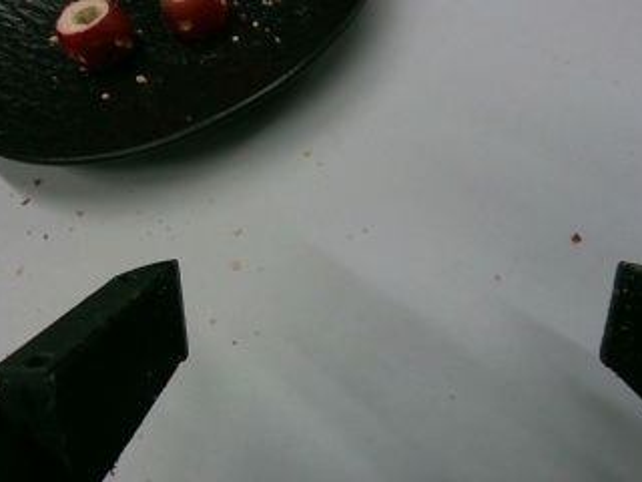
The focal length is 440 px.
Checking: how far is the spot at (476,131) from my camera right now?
About 152 mm.
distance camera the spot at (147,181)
About 178 mm.
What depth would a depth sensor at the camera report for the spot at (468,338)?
About 118 mm.
